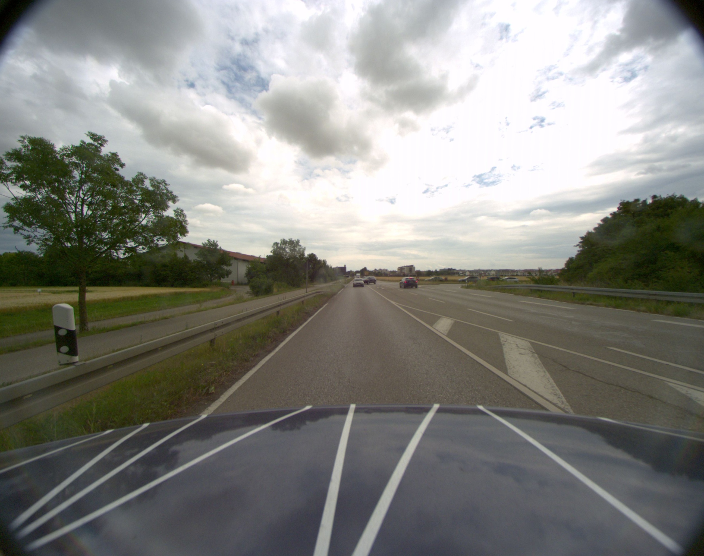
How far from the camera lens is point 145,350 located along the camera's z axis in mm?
6381

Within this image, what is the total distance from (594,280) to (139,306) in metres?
34.4

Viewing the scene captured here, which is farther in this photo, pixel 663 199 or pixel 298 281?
pixel 298 281

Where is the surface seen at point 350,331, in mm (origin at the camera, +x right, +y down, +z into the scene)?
(-90, 1573, 7716)

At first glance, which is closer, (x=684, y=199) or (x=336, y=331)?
(x=336, y=331)

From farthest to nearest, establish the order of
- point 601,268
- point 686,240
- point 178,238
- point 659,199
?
point 659,199, point 601,268, point 686,240, point 178,238

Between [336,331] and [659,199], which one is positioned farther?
[659,199]

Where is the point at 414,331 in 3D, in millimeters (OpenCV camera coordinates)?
(1811, 1512, 7318)

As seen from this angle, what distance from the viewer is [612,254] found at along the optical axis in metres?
17.3

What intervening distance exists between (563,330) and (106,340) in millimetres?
13650

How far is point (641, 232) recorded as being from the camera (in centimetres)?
1480

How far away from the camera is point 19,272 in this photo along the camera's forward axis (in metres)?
45.5

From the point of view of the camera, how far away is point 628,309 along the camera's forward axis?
959 centimetres

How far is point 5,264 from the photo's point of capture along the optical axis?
45.9 meters

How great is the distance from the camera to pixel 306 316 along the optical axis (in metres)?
10.1

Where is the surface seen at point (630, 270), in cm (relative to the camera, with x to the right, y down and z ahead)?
(1750, -66, 1561)

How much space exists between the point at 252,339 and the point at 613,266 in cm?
2204

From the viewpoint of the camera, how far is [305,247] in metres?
44.2

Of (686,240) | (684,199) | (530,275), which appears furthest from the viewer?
(684,199)

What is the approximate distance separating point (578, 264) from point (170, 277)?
189 ft

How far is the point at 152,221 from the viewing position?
978 centimetres

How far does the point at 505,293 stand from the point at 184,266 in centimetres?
4978

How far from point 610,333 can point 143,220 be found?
1522cm
